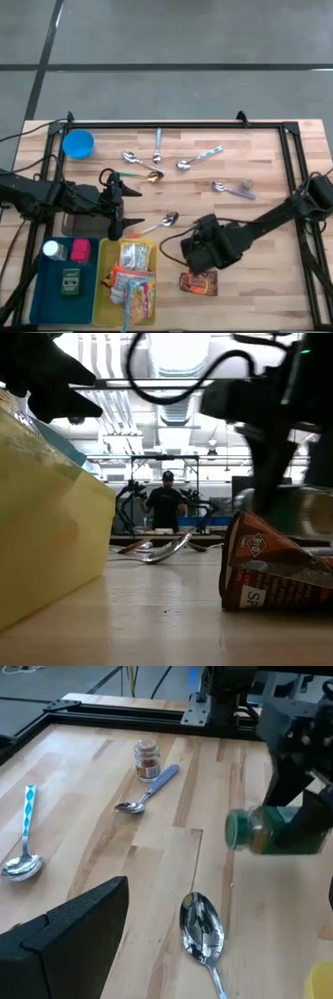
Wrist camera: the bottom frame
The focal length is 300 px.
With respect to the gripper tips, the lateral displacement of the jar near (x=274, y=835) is six centimetres to the right.
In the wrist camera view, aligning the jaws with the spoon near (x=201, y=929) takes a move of one centimetre to the left and twelve centimetres down.
